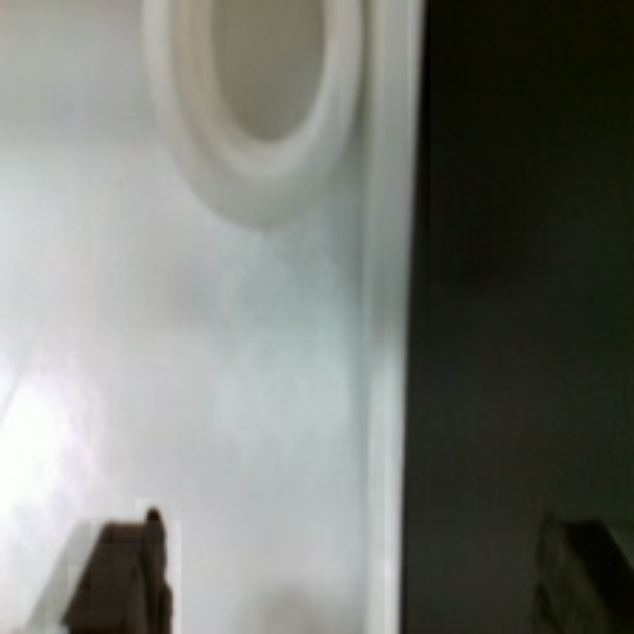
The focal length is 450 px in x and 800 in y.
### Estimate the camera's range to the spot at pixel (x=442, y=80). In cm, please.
9.9 centimeters from the camera.

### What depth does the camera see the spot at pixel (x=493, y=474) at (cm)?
The depth is 12.1 centimeters.

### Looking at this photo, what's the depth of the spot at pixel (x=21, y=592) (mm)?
Estimated at 127 millimeters.

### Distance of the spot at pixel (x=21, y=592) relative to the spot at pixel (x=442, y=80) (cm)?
Around 13.8 centimeters, point to point.

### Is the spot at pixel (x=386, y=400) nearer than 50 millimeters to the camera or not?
No.

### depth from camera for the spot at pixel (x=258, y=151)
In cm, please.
Looks like 9.8 centimeters.

